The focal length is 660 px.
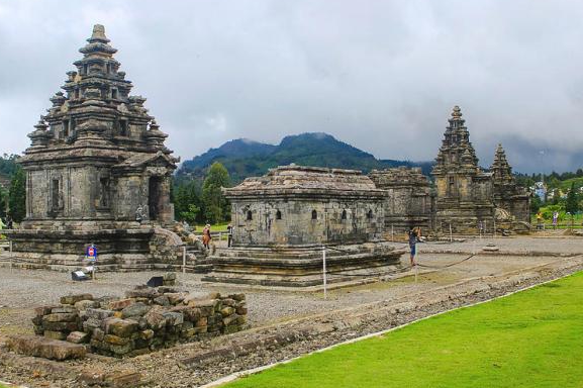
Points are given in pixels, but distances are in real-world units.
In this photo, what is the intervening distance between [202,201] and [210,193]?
230 centimetres

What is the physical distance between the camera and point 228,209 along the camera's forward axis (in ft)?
238

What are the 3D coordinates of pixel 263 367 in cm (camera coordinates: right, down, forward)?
(-38, 232, 881)

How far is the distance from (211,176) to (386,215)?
3625 centimetres

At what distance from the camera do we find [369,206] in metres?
22.7

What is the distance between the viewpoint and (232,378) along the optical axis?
8.18 metres

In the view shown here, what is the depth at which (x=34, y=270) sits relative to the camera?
26.5m

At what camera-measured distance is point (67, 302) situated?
11167 mm

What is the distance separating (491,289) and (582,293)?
220 cm

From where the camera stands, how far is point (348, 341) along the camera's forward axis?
10.5 metres

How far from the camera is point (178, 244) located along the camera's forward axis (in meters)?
26.5

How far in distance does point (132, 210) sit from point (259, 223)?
9.28 m

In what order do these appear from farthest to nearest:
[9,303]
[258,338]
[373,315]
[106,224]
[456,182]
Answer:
[456,182] → [106,224] → [9,303] → [373,315] → [258,338]

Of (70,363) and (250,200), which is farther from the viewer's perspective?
(250,200)

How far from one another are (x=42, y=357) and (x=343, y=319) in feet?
16.5

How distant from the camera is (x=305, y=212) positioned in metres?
20.1

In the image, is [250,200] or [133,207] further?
[133,207]

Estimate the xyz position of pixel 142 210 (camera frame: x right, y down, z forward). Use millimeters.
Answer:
(-6213, 701, 27747)

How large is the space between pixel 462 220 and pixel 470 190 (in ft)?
8.77

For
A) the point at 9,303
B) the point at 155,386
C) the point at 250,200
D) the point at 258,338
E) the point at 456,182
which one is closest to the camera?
the point at 155,386

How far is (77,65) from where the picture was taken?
30.3 meters

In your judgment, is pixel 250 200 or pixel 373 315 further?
pixel 250 200

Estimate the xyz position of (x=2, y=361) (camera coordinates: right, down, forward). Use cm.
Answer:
(-407, 236, 934)
